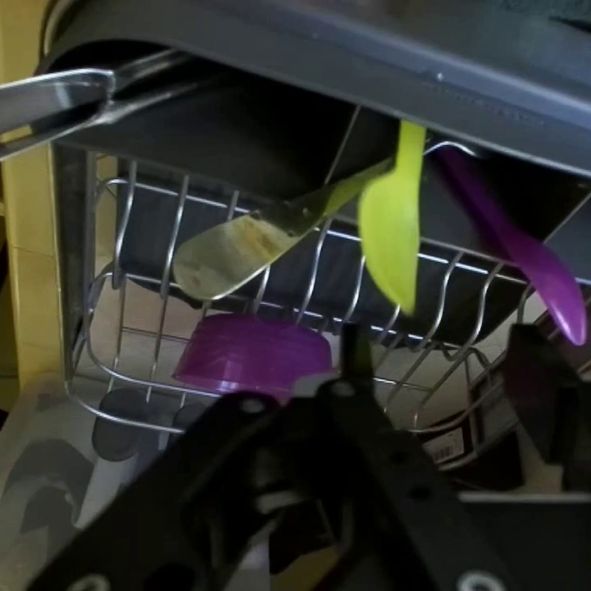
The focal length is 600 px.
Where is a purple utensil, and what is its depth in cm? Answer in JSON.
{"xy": [524, 250], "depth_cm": 24.1}
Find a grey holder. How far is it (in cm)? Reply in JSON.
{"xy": [421, 87], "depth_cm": 20.8}
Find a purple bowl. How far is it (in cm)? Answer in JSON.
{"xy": [252, 353], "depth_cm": 39.7}
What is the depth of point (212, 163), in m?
0.224
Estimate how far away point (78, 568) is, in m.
0.080
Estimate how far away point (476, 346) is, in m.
0.481
